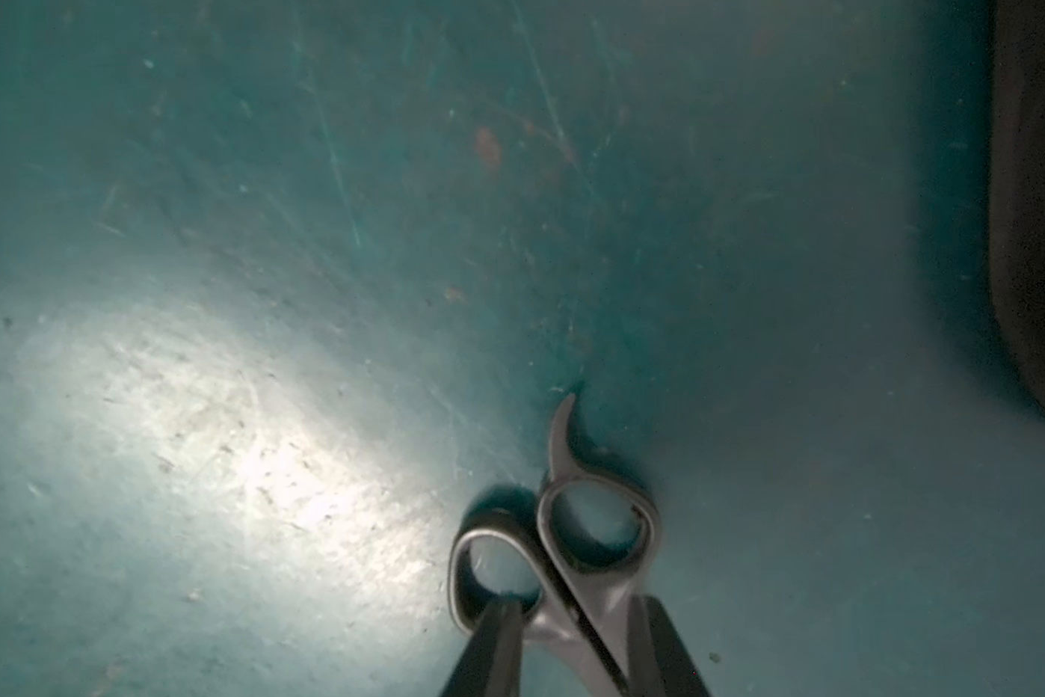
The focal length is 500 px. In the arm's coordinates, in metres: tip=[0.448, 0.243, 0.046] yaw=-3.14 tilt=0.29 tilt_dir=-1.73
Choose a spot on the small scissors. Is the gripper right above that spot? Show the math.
Small scissors: pixel (593, 599)
Where the gripper would land: (545, 559)
Gap right in the picture ~ 0.011 m
Gap up in the picture ~ -0.009 m
Picture right, in the arm's axes = (cos(yaw), sin(yaw)) = (cos(-3.14), sin(-3.14)) = (-1.000, -0.002)
Picture up, in the arm's axes = (-sin(yaw), cos(yaw)) = (0.002, -1.000)
Move = gap right * picture right + gap up * picture up = 0.011 * (-1.000, -0.002) + (-0.009) * (0.002, -1.000) = (-0.011, 0.009) m
Goal = tip + move = (0.448, 0.243) + (-0.011, 0.009) = (0.437, 0.252) m
Distance to move = sqrt((-0.011)**2 + 0.009**2) = 0.014 m
Lined up (within 0.02 m)? 0.014 < 0.02, so yes
